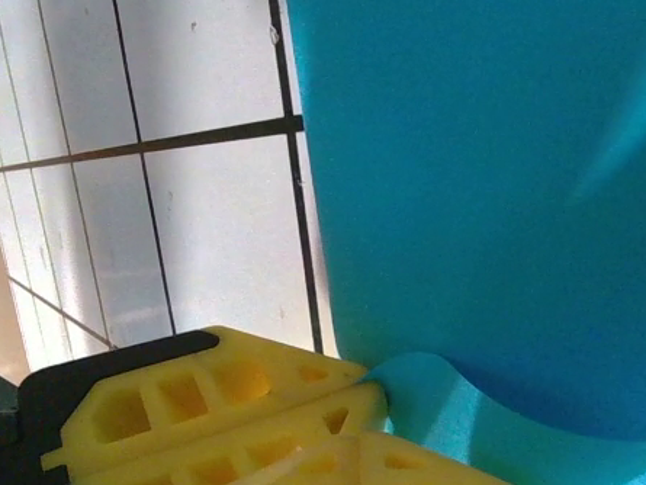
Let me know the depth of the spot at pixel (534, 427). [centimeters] 9.7
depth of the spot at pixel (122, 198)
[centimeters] 24.8
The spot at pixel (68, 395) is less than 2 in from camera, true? no
